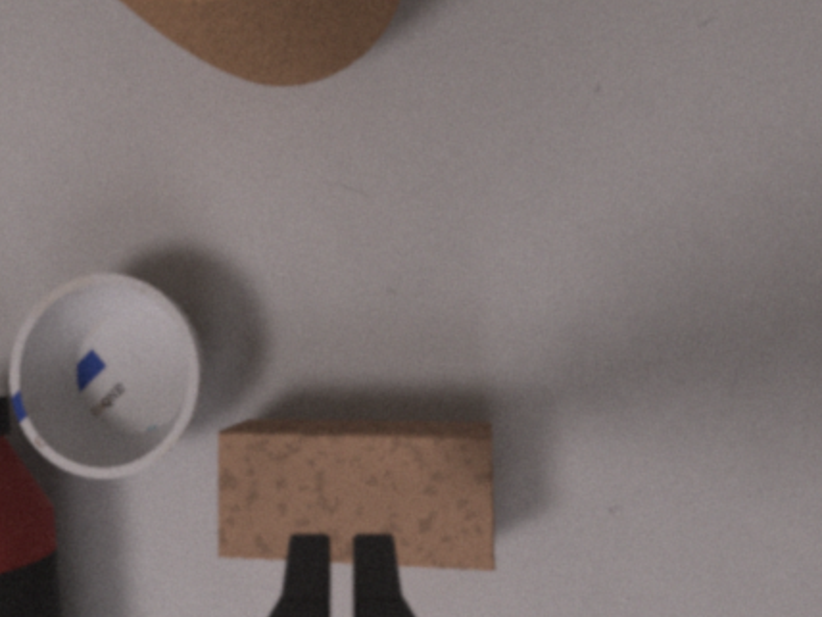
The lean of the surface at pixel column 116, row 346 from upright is 90 degrees.
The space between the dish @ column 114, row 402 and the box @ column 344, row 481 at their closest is 11 millimeters.
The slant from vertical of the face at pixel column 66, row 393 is 28 degrees.
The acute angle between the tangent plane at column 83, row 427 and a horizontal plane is 63 degrees.
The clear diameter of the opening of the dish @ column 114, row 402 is 60 millimeters.
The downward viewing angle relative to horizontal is 85 degrees.
